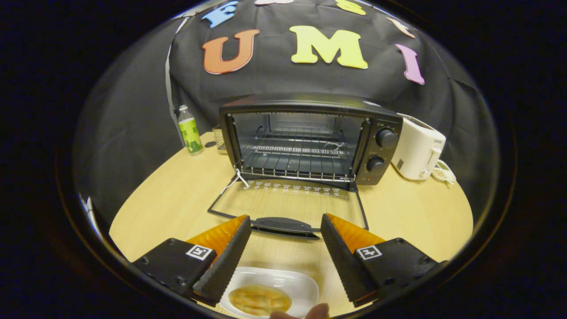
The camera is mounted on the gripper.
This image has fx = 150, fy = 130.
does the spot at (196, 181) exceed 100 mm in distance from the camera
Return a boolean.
true
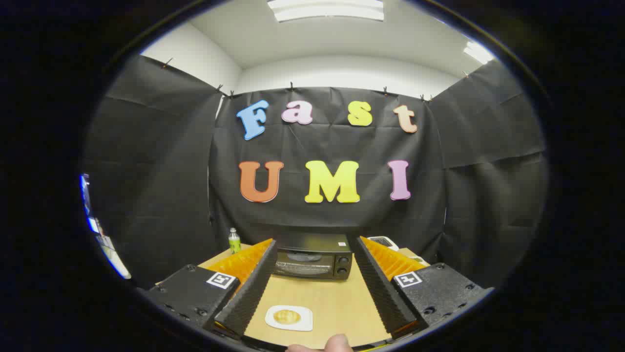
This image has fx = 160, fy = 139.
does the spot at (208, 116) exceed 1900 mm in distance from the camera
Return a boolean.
false
